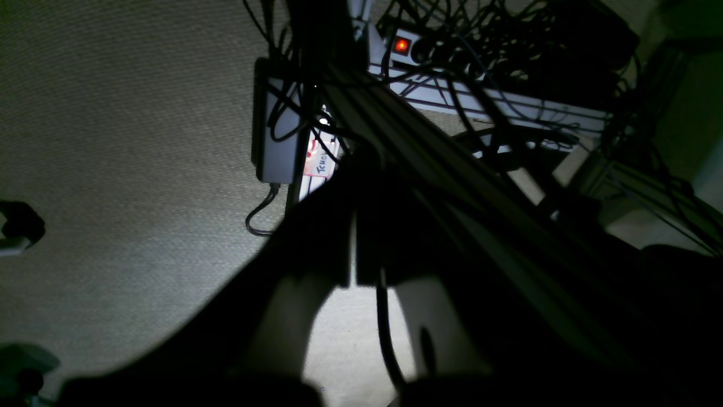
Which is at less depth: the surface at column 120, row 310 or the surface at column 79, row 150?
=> The surface at column 79, row 150
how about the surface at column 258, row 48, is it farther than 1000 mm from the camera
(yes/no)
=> No
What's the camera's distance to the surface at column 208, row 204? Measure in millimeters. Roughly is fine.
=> About 634 mm
